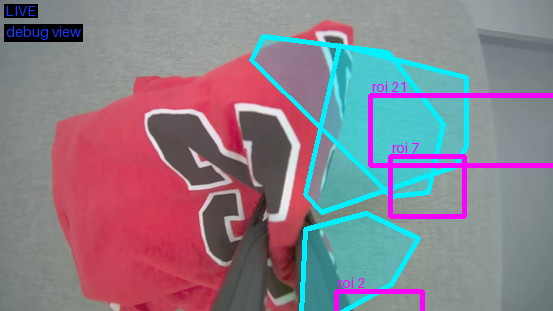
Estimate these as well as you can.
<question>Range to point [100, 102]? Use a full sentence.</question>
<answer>The z-distance from the camera to point [100, 102] is 21.4 centimeters.</answer>
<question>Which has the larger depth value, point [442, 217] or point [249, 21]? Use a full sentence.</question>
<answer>Measured from the camera, the farther of point [442, 217] and point [249, 21] is point [249, 21].</answer>
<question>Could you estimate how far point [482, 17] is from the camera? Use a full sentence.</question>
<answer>Looking through the camera, point [482, 17] is about 56.1 centimeters away.</answer>
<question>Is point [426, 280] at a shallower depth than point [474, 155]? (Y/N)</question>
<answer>Y.</answer>
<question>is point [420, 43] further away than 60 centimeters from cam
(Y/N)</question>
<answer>N.</answer>
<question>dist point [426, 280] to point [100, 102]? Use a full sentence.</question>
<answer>The vector from point [426, 280] to point [100, 102] has a length of 35.4 centimeters.</answer>
